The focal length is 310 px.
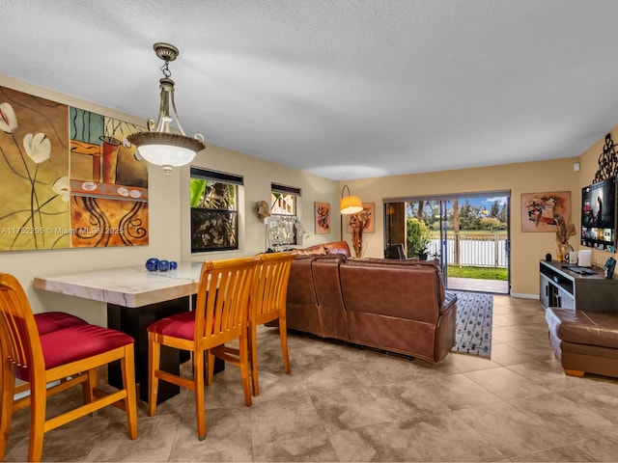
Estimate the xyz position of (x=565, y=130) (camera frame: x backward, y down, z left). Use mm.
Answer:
(-3664, -1196, -3039)

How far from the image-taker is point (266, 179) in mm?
5105

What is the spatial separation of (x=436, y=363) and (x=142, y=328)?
242cm

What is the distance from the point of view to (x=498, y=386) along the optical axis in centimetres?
233

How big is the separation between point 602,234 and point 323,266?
3494 mm

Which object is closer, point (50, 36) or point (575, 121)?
point (50, 36)

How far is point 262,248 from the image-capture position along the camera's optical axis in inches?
194

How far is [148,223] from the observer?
323cm

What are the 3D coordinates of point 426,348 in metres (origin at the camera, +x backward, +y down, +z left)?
(-2.65, 1.01, -1.01)

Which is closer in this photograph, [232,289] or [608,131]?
[232,289]

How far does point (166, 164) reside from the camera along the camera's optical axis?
6.99 ft

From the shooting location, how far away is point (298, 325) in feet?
11.1

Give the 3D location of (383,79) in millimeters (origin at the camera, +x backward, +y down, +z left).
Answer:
(-2430, -1196, -588)

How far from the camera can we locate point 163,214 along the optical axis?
11.2 ft

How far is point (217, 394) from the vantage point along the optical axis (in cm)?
225

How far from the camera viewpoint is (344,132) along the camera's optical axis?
147 inches

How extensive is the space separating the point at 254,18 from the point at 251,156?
3153 millimetres

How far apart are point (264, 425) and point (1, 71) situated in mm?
3095

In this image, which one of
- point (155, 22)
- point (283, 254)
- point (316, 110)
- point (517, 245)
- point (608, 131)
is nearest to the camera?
point (155, 22)

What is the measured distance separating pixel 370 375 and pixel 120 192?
2.83 meters

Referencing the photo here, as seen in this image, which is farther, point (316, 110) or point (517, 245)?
point (517, 245)

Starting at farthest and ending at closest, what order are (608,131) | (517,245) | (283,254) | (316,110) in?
(517,245)
(608,131)
(316,110)
(283,254)

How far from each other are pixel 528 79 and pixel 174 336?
124 inches
